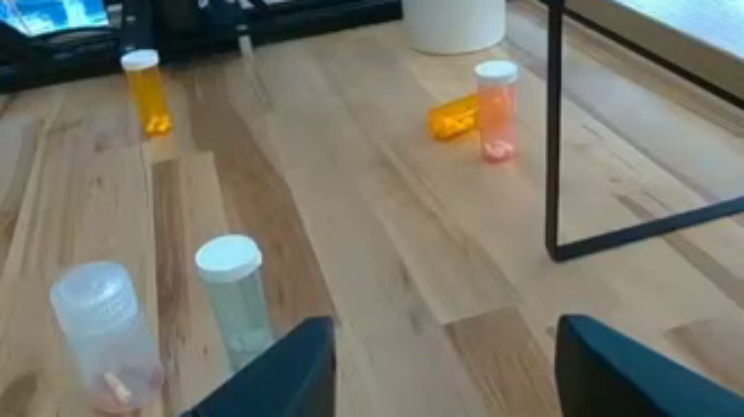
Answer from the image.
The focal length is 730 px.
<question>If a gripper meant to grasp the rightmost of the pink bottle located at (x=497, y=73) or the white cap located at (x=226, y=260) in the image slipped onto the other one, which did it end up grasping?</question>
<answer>the white cap</answer>
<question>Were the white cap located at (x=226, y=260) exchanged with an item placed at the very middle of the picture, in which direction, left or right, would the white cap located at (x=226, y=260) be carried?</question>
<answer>right</answer>
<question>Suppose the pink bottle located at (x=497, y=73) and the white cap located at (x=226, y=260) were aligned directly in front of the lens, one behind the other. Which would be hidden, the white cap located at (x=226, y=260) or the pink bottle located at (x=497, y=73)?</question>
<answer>the pink bottle</answer>
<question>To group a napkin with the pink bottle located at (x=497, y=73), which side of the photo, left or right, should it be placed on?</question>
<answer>right</answer>
